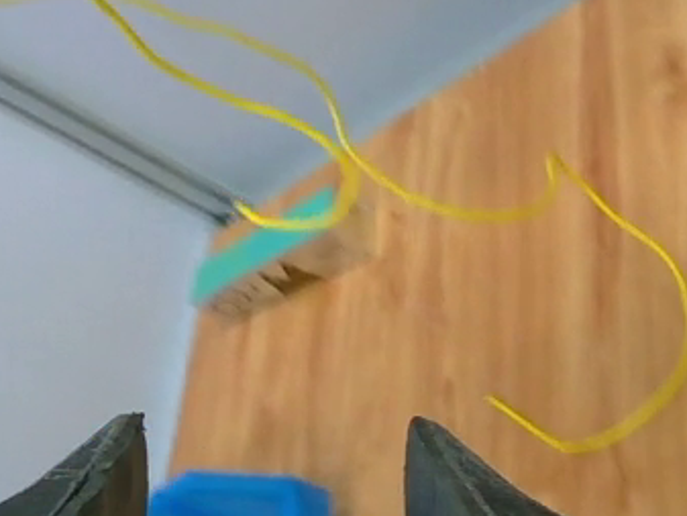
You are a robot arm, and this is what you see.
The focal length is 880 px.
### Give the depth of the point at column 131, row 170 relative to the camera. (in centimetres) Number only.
90.8

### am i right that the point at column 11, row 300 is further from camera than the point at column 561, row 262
Yes.

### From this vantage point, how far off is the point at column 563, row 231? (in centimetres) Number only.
54.5

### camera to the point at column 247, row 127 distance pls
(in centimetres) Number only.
86.6

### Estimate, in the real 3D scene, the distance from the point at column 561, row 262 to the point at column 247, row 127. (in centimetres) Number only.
42.0

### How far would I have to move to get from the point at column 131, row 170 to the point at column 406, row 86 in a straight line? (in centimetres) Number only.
30.0

